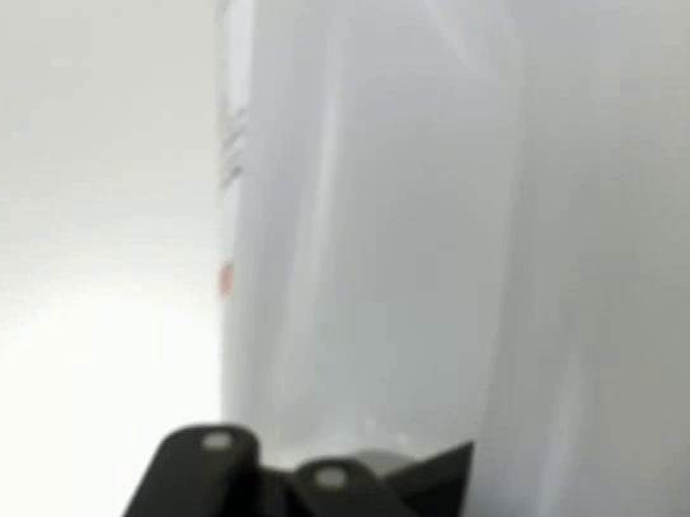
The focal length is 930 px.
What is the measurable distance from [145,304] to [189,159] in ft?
0.25

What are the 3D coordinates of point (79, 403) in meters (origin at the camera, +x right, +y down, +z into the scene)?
(-0.124, 0.068, 0.439)

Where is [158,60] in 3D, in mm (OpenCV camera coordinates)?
(-67, -71, 342)

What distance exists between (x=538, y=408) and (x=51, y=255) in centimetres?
30.0

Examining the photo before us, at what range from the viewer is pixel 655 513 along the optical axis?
0.12 m

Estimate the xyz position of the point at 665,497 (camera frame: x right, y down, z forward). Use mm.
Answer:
(42, 31, 119)

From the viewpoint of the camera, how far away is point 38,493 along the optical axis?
18.58 inches

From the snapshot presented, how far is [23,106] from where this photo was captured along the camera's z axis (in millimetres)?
348

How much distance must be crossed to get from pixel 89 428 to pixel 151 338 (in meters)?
0.07

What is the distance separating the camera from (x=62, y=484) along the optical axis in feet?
1.54

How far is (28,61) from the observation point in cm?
33.8

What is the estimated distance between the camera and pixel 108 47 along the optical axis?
33.8 centimetres

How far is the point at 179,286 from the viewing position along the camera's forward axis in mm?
406

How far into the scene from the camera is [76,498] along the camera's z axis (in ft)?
1.57

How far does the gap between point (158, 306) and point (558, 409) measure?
0.30m

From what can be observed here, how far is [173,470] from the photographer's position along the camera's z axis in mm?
119
